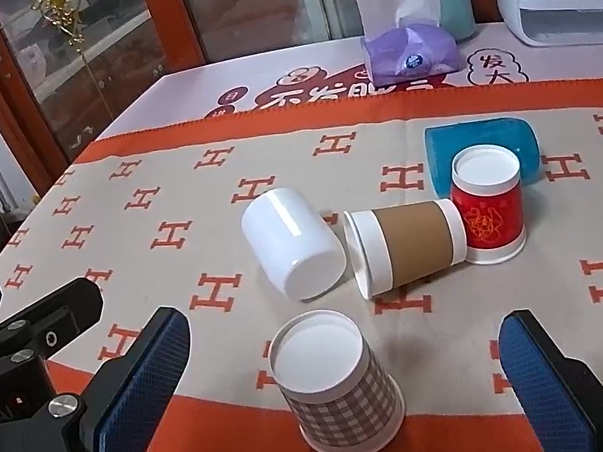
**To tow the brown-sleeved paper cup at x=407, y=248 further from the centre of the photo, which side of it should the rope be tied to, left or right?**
right

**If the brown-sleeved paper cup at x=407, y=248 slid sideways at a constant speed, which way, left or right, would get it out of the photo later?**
left

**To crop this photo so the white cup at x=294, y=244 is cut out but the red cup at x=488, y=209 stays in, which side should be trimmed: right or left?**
left

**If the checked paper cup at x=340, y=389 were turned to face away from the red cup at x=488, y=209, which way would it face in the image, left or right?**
left

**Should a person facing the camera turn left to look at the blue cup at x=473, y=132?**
yes

